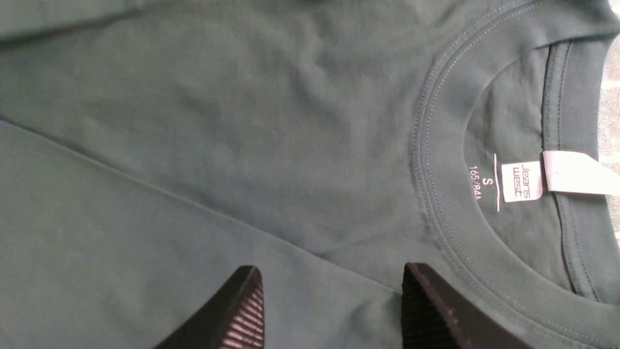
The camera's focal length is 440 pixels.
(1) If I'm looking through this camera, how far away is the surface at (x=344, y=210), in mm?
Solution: roughly 227 mm
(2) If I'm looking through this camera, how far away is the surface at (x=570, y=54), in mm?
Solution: roughly 236 mm
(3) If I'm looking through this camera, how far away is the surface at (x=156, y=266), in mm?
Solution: roughly 221 mm
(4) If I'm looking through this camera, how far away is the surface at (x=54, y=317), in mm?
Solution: roughly 220 mm
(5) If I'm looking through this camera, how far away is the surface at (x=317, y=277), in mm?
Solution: roughly 223 mm
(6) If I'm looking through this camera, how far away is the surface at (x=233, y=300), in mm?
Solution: roughly 94 mm
